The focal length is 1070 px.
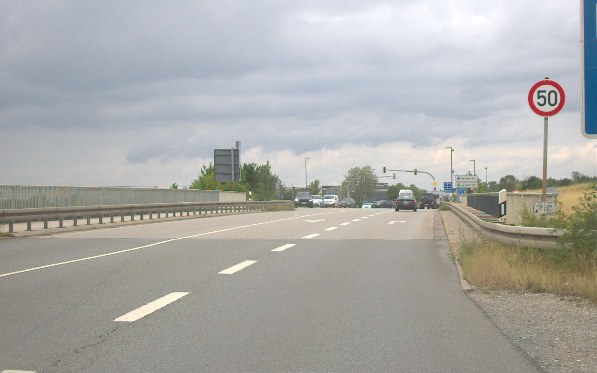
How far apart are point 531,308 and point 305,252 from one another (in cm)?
1015

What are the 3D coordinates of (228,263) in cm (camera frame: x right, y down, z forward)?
(-123, 145, 1927)

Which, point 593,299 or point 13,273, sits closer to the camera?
point 593,299

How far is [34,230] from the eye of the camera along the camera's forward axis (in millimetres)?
29619

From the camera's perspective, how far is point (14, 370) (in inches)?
327

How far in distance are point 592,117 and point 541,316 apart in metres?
5.40

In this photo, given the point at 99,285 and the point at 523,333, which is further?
the point at 99,285

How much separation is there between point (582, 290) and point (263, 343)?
519cm

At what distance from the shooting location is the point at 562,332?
10839 mm

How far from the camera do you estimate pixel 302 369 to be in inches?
329

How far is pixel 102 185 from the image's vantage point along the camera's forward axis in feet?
147

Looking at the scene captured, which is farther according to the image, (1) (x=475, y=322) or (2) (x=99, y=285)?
(2) (x=99, y=285)

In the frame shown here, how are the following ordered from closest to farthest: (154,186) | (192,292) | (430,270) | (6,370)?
(6,370) → (192,292) → (430,270) → (154,186)

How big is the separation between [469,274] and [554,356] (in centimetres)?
649

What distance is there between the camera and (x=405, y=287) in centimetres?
1500

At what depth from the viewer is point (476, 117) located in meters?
16.8

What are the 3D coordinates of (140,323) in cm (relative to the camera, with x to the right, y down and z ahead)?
(-163, 146, 1116)

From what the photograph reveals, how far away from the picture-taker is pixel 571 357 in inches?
371

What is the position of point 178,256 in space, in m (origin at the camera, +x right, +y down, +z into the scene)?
(-2.32, 1.42, 20.81)

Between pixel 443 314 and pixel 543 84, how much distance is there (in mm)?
5983

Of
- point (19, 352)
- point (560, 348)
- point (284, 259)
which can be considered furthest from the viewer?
point (284, 259)

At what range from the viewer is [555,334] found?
35.2 feet

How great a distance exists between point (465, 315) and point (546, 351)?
2187 millimetres
